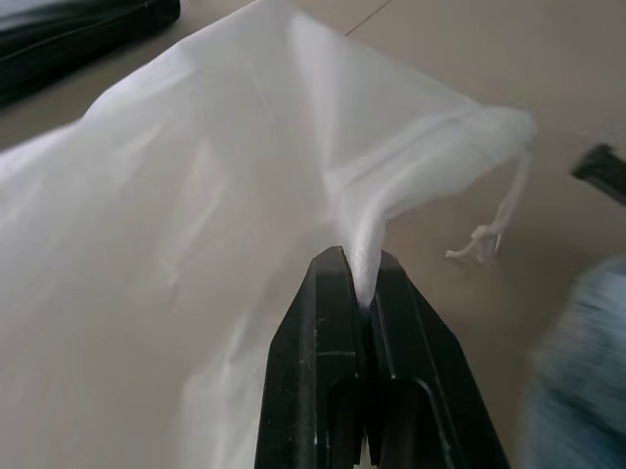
What depth does the camera see the point at column 371, row 25 at? -> 325 millimeters
Give me the depth of the point at column 165, row 33. -> 316 millimeters
What's the depth to the point at column 338, row 288? -> 71 millimeters
What is the distance between the camera and the point at column 379, row 447? -> 63 millimeters
Please tell me the depth of the point at column 418, row 339 as seen from the camera. -> 62 millimeters
the camera and the point at column 28, row 67 more than 100 millimeters apart? -> yes
